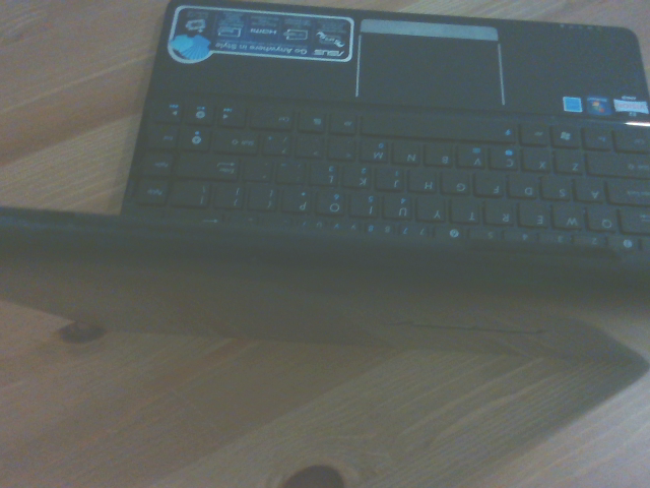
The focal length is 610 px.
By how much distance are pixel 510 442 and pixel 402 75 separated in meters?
0.216

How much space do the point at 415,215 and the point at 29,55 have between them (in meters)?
0.258

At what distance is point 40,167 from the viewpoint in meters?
0.357

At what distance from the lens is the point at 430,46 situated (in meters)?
0.382

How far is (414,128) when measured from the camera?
0.358 metres

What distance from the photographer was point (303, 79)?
1.210 ft

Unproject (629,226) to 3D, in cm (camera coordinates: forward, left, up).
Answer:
(33.8, -16.7, 1.4)

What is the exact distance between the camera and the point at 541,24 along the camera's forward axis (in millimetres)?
391

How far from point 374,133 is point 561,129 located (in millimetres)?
109

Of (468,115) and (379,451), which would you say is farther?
(468,115)

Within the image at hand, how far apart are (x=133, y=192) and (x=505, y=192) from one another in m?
0.205

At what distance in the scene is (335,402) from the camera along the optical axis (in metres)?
0.312

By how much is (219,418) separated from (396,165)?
167 mm

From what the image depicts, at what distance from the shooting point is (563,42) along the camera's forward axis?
38.6 centimetres

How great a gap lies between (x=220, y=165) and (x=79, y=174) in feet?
0.273

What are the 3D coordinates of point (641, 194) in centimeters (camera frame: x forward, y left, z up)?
(34.6, -17.8, 3.2)

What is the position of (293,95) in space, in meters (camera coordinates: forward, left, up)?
(0.365, 0.017, 0.093)

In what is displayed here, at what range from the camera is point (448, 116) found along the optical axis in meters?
0.362

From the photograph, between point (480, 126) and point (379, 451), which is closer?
point (379, 451)

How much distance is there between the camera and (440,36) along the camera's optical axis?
0.385 m
